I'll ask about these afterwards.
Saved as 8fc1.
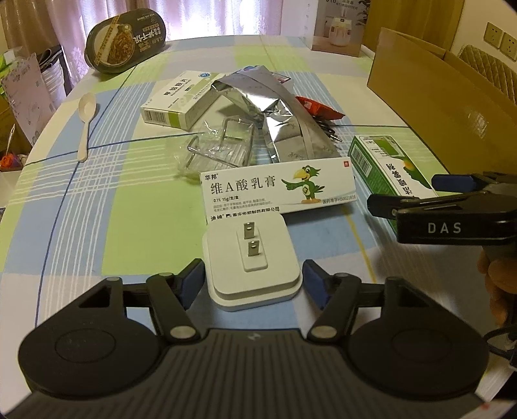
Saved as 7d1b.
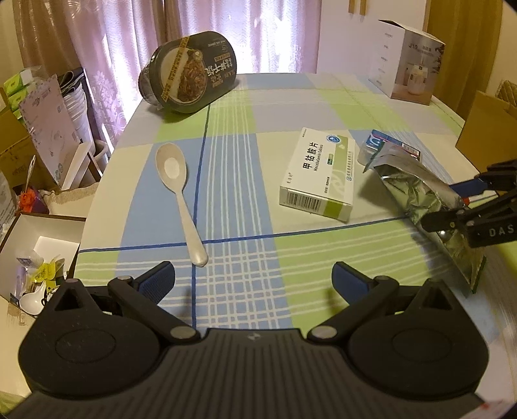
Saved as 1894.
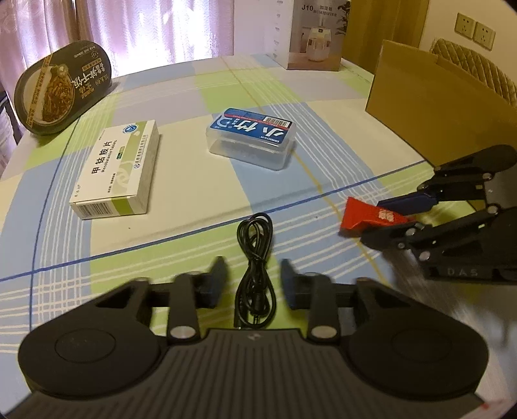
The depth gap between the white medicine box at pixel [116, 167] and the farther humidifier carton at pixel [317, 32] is 190 mm.
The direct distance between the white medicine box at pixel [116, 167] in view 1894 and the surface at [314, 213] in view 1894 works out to 184 mm.
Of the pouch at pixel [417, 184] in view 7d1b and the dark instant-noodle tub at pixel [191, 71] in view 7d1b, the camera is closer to the pouch.
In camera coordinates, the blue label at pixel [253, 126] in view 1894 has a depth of 232 mm.
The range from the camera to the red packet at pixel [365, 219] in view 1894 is 177 mm.
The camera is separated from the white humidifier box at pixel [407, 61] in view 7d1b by 385 mm.
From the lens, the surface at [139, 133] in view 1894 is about 232 mm away.
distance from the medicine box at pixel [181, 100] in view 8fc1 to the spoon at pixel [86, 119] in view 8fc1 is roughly 169 mm
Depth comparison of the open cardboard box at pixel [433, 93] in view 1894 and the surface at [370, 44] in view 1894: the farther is the surface at [370, 44] in view 1894.
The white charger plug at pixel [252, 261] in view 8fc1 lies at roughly 140 mm from the camera.
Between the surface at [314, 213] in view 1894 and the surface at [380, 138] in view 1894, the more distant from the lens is the surface at [380, 138] in view 1894.
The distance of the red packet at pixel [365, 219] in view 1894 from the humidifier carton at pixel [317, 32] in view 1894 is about 420 mm.
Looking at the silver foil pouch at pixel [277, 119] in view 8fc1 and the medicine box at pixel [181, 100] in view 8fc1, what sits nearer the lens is the silver foil pouch.
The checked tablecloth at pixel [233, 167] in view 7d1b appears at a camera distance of 280 mm.
